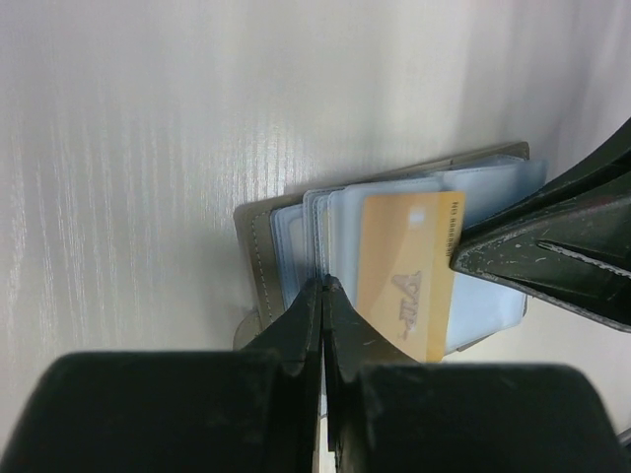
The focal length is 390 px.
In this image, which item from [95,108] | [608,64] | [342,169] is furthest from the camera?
[608,64]

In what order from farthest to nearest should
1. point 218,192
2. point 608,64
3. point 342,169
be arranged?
point 608,64 > point 342,169 > point 218,192

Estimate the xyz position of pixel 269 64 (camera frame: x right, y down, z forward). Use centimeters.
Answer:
(-1.8, -6.0, 13.2)

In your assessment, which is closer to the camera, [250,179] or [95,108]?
[95,108]

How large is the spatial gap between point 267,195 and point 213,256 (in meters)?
0.030

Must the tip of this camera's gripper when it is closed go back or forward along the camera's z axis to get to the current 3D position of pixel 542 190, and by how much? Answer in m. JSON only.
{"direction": "forward", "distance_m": 0.019}

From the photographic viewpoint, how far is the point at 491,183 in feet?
0.574

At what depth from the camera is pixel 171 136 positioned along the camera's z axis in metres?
0.123

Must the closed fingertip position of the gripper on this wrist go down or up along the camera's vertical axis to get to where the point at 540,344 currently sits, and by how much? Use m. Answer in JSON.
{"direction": "down", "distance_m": 0.054}

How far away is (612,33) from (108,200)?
279 millimetres

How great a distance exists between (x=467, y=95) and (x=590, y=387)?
173 millimetres

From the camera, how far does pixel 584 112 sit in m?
0.225

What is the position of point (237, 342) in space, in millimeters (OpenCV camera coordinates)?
(-32, 41, 150)

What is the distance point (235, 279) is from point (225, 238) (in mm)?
16

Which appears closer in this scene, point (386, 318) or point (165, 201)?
point (165, 201)

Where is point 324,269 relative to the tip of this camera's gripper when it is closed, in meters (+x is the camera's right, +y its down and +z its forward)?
(0.001, -0.007, 0.000)

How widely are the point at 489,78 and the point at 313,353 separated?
0.548ft

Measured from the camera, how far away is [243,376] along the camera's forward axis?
3.3 cm

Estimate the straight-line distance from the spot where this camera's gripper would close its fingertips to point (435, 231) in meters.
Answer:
0.056

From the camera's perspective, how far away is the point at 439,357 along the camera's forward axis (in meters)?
0.188

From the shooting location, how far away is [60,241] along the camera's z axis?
0.114 meters

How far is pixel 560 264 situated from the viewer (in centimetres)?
16.4

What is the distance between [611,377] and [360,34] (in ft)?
1.179

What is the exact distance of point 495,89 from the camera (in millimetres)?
186

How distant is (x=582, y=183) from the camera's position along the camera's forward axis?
6.29 inches

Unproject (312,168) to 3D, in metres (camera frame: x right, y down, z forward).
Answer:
(-0.003, -0.027, 0.149)

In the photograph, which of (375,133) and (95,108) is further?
(375,133)
